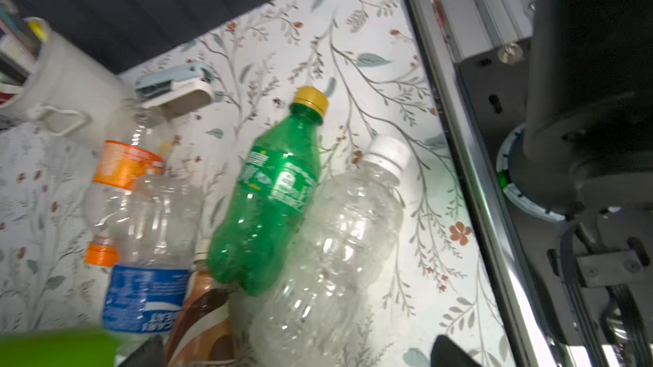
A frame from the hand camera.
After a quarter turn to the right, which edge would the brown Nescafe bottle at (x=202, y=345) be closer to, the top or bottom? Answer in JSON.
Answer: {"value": "top"}
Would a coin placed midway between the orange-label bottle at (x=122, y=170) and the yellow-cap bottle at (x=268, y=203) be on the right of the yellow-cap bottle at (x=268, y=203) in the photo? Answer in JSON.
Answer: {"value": "no"}
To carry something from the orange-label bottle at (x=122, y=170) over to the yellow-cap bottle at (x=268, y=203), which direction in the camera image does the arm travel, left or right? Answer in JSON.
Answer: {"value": "right"}
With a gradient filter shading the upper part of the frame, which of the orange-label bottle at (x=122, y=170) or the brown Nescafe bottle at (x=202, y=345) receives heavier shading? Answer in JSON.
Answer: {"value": "the orange-label bottle"}
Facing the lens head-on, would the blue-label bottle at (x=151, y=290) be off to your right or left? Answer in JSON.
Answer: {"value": "right"}
